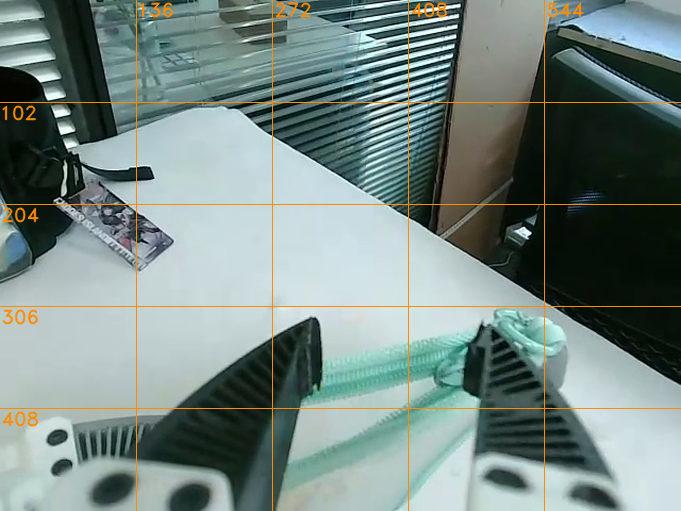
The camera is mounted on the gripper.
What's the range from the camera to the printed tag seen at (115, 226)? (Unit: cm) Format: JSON {"value_cm": 45.6}
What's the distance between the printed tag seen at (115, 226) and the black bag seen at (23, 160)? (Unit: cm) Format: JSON {"value_cm": 9.1}
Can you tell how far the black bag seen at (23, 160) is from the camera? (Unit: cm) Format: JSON {"value_cm": 39.7}
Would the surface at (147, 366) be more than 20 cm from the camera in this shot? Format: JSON {"value": true}
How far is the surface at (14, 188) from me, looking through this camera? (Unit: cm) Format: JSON {"value_cm": 39.6}
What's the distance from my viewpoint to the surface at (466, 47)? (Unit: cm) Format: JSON {"value_cm": 92.3}
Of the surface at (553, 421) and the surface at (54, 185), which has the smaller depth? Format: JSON {"value": "surface at (553, 421)"}
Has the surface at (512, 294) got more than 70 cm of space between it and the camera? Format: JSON {"value": false}
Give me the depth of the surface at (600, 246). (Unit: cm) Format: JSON {"value_cm": 54.0}
